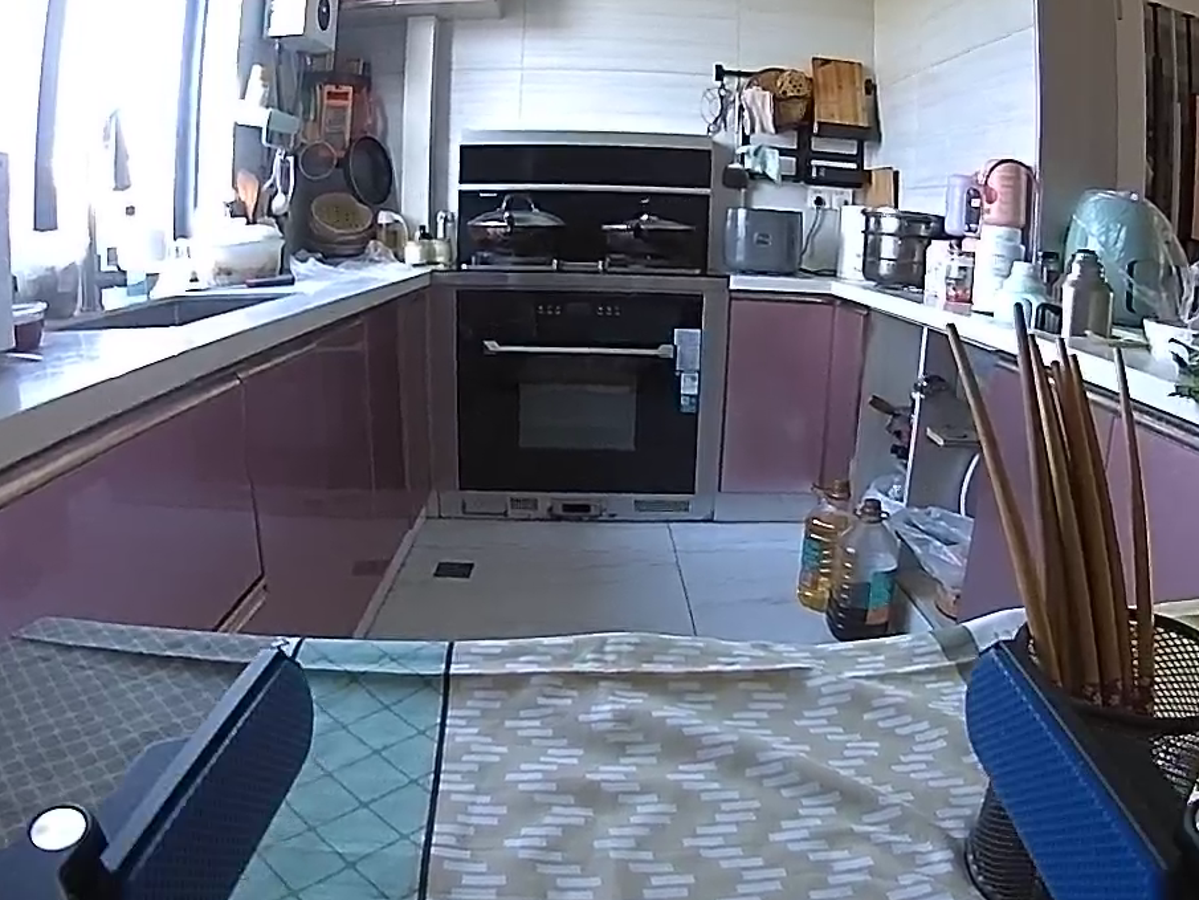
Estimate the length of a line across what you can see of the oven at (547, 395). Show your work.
True size ≈ 81.6 cm
Endpoints: (454, 394), (717, 398)
Size in the image = √((717 - 454)² + (398 - 394)²) = 263 px
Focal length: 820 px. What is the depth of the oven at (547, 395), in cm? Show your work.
Depth = focal length · true size / size in the image = 820 · 81.6 / 263 = 254.4 cm
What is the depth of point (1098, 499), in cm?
28.9
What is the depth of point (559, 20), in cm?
274.8
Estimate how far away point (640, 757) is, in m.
0.34
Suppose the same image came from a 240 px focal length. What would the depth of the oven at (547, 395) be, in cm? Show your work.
Depth = focal length · true size / size in the image = 240 · 81.6 / 263 = 74.5 cm
